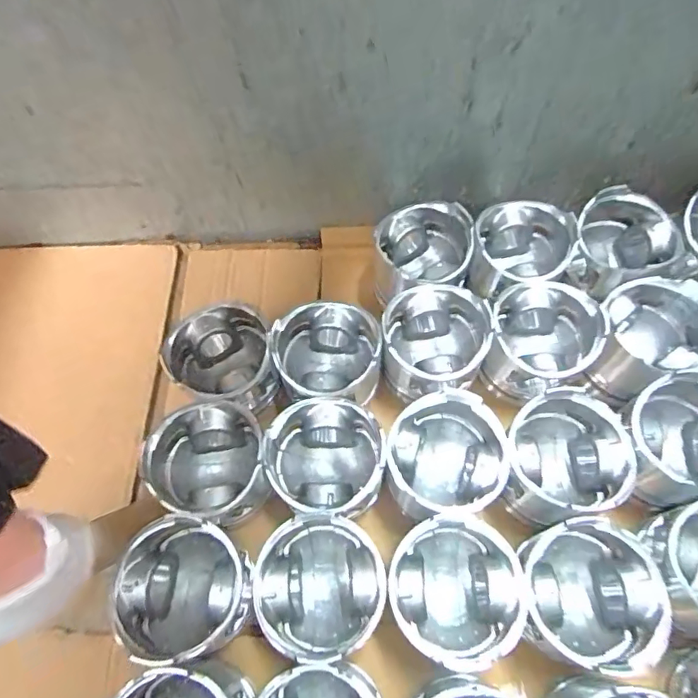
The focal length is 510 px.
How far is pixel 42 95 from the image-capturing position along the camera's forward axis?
414 mm

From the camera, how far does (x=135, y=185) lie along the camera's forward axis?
50.1 centimetres

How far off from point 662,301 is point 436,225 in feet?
0.71

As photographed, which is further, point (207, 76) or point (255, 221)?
point (255, 221)

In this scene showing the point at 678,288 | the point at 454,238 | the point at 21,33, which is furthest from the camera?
the point at 454,238

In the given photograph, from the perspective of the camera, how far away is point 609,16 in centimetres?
36.0

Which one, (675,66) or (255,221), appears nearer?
(675,66)

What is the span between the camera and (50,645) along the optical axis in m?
0.43

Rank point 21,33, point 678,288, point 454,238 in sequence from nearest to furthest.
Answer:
point 21,33 → point 678,288 → point 454,238

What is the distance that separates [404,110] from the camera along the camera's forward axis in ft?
1.38

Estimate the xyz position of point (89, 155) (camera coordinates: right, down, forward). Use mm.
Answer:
(-239, -178, 466)

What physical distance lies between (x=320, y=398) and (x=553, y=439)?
206 mm

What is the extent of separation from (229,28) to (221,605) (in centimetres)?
40.8

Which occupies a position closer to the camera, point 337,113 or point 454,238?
point 337,113

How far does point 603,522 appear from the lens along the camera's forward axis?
0.35 m

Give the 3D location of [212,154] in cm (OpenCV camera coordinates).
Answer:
(-12.4, -17.7, 46.0)

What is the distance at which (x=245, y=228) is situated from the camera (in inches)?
21.86

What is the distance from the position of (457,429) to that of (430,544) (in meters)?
0.10

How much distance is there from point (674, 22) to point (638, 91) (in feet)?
0.18

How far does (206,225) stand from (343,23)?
0.852 ft

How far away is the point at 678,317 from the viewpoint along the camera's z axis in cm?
45.1

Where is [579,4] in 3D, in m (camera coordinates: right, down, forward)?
(0.161, -0.240, 0.353)

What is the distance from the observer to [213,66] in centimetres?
38.7
